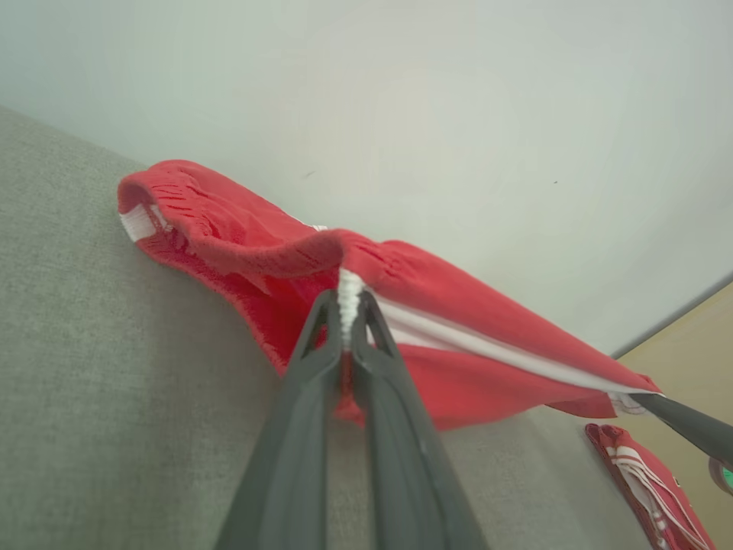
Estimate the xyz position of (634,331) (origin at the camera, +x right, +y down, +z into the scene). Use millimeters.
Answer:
(784, 165, 1127)

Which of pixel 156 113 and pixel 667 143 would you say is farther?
pixel 667 143

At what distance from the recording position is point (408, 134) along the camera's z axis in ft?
1.666

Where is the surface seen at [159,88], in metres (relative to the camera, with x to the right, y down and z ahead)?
(-0.219, -0.199, 0.375)

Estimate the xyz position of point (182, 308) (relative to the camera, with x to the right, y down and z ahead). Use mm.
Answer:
(-96, 17, 183)

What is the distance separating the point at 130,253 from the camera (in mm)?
186

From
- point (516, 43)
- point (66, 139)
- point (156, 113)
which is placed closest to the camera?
point (66, 139)

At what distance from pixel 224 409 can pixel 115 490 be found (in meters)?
0.053

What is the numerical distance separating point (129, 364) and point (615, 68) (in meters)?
0.686

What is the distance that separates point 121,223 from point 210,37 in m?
0.269

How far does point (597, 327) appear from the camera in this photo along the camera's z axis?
40.82 inches

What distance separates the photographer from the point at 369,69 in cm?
43.9

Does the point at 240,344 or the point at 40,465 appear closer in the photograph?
the point at 40,465

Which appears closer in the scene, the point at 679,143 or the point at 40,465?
the point at 40,465

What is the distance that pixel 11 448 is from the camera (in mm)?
97

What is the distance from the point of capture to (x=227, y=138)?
430 mm

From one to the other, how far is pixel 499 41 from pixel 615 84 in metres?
0.220

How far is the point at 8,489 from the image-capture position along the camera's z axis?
9.0 centimetres

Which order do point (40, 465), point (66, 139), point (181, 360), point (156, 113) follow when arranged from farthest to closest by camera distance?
point (156, 113), point (66, 139), point (181, 360), point (40, 465)

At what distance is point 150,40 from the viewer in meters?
0.347

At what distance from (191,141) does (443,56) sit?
12.50 inches

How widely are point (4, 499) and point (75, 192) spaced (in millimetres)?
164

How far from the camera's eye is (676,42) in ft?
1.799
